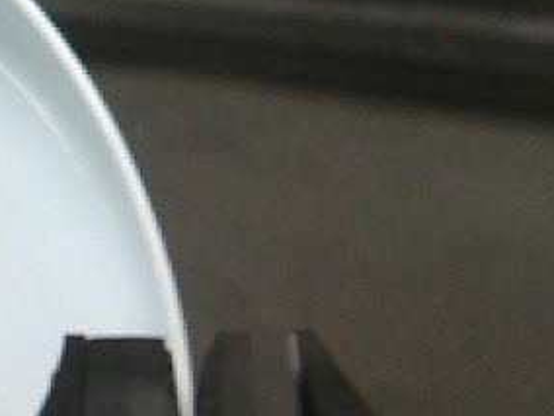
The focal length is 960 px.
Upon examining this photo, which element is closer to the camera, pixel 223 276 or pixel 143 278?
pixel 143 278

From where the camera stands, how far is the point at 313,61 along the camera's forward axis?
1039mm

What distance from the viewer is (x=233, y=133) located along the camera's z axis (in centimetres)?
91.7

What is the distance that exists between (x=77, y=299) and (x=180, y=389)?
6.1 cm

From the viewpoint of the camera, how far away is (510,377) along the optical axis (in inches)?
24.63

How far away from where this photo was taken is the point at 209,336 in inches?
25.82

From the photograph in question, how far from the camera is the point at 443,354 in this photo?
64.6cm

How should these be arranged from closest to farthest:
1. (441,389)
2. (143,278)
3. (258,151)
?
1. (143,278)
2. (441,389)
3. (258,151)

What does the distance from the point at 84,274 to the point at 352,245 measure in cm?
60.3

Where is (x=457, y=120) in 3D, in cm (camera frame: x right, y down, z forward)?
(17.2, -8.5, 94.6)

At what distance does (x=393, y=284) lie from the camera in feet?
2.33

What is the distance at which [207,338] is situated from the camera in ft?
2.15

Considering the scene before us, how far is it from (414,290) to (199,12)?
0.48 m

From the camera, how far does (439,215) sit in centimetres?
79.2

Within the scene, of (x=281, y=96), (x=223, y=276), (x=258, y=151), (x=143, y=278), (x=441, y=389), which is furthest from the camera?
(x=281, y=96)

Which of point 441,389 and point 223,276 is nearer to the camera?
point 441,389

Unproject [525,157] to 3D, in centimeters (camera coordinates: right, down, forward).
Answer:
(21.8, -4.6, 88.0)

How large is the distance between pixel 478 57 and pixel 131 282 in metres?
0.87

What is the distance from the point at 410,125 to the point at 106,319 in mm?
796

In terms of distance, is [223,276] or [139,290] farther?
[223,276]

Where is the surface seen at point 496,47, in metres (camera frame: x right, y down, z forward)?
(0.215, -0.159, 0.968)

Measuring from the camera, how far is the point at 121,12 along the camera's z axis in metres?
1.09

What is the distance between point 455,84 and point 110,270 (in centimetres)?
87.7
